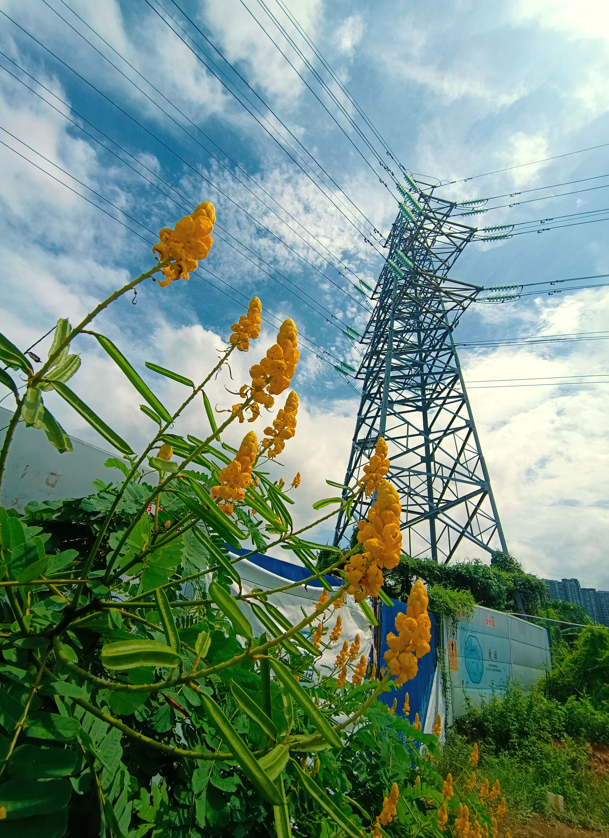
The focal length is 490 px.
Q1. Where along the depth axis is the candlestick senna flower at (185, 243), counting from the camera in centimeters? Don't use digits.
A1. sixty centimetres

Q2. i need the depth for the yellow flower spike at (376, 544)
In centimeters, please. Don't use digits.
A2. fifty-five centimetres

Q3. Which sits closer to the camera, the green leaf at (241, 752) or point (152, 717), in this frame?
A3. the green leaf at (241, 752)

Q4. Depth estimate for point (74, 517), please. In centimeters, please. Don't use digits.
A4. seventy-seven centimetres

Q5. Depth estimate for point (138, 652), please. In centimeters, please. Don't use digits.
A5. fifty-one centimetres

